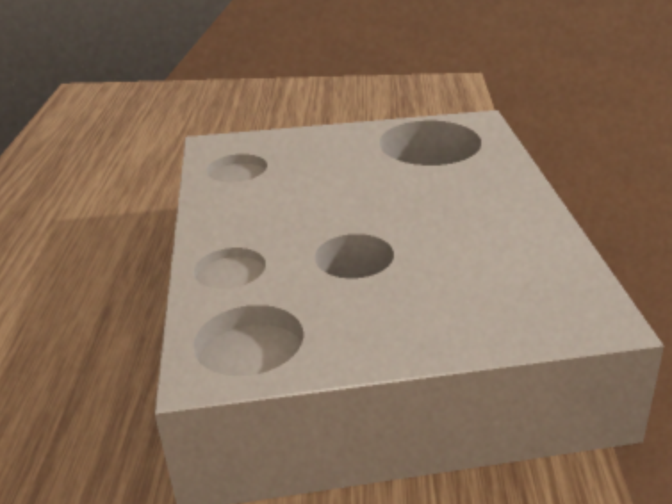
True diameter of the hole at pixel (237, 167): 2.7 cm
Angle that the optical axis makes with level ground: 34°
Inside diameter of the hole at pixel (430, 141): 4.9 cm
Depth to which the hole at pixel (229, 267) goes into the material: 0.4 cm
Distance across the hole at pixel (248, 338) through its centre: 3.6 cm
